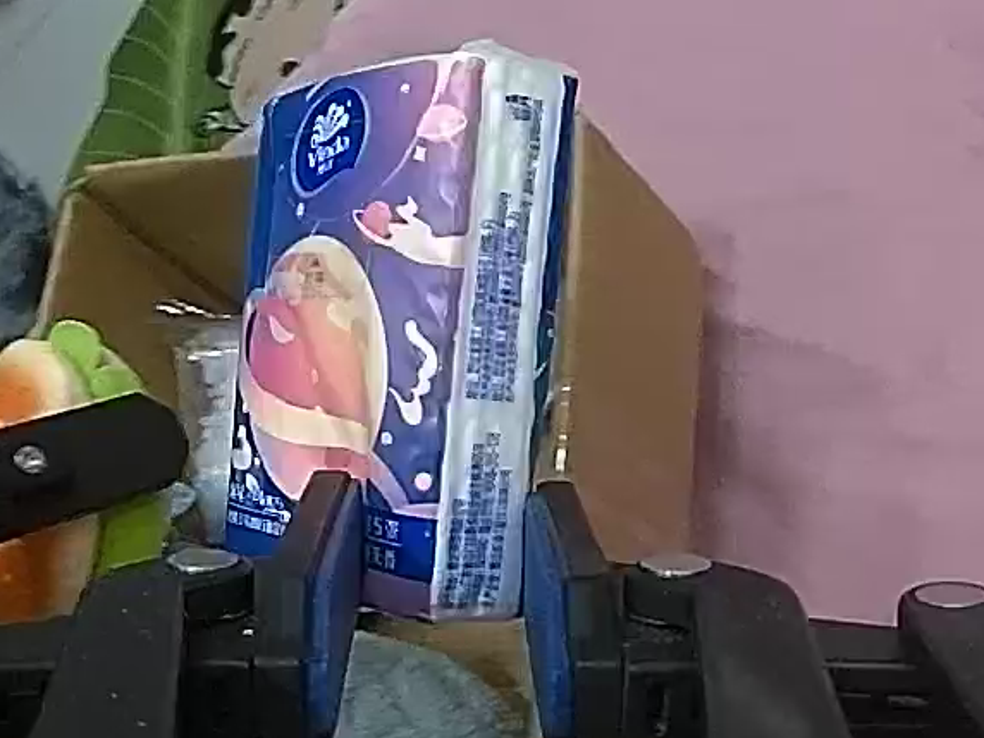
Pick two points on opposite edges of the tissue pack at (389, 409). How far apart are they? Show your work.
True size: about 6.1 cm
Edges: (370, 601), (426, 55)
Size in the image = sqrt((426 - 370)^2 + (601 - 55)^2) = 549 px
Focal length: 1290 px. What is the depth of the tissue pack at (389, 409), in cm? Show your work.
Distance = focal length * true size / size in the image = 1290 * 6.1 / 549 = 14.3 cm
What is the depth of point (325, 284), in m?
0.148
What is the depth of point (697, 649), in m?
0.086
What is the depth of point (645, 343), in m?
0.286
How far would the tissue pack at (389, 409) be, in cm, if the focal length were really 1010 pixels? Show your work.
Distance = focal length * true size / size in the image = 1010 * 6.1 / 549 = 11.2 cm
